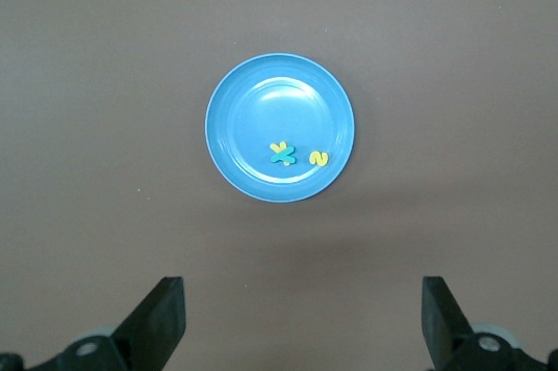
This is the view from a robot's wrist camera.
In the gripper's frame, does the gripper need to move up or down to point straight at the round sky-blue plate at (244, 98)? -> Up
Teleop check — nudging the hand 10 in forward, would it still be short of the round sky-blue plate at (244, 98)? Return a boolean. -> True
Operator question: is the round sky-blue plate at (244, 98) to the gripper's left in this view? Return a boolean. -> True
